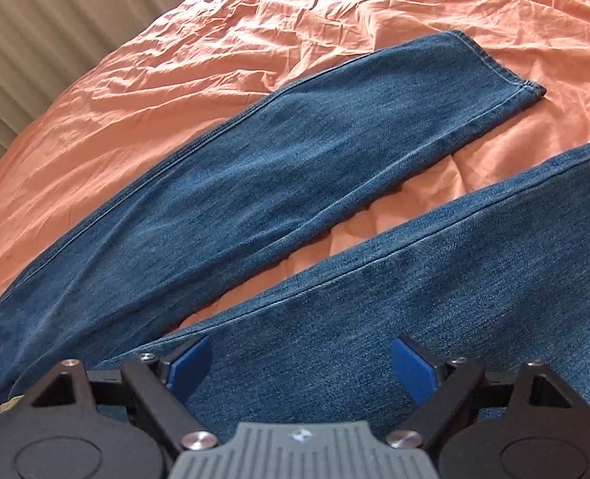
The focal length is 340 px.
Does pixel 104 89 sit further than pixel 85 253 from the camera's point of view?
Yes

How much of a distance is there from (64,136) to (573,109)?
0.900 m

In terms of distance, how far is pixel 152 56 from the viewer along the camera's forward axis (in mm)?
653

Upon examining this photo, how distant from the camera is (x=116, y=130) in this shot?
1.636 feet

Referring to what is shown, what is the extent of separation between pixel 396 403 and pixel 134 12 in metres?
1.747

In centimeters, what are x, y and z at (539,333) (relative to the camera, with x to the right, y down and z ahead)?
(14.1, 5.2, 15.9)

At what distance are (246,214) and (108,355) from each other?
0.191m

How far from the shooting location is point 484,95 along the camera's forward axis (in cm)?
27.2

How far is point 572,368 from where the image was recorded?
141 mm

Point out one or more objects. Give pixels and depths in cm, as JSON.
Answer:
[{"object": "orange sheet", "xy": [400, 0], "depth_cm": 40.2}]

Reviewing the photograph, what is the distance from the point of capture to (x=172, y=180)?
378mm

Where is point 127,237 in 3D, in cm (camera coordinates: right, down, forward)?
(-18.8, -0.4, 36.1)

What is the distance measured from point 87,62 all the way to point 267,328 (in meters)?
1.730

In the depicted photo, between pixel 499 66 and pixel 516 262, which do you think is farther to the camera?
pixel 499 66

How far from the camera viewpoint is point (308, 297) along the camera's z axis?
222mm

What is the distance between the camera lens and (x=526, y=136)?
0.773ft

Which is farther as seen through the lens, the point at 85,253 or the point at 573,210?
the point at 85,253

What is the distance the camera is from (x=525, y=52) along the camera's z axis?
0.277m
